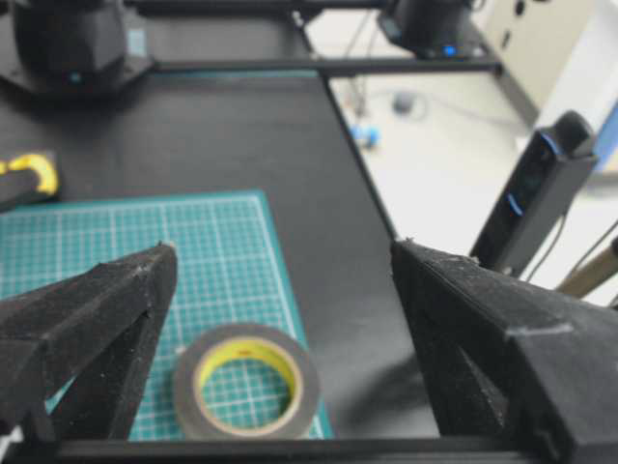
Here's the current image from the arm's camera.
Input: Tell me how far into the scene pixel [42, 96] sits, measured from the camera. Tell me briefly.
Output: 68.8 cm from the camera.
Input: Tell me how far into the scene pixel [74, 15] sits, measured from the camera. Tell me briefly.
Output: 66.7 cm from the camera.
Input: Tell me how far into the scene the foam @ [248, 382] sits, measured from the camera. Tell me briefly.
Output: 51.6 cm from the camera.
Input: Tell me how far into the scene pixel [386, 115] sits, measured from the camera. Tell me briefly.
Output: 203.4 cm from the camera.
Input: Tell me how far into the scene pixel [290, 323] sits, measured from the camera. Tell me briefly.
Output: 55.9 cm from the camera.
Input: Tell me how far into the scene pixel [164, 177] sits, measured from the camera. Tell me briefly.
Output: 65.6 cm from the camera.
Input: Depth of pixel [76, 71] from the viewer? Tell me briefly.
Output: 70.8 cm or so.
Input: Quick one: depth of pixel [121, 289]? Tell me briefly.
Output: Roughly 12.5 cm from the viewpoint.
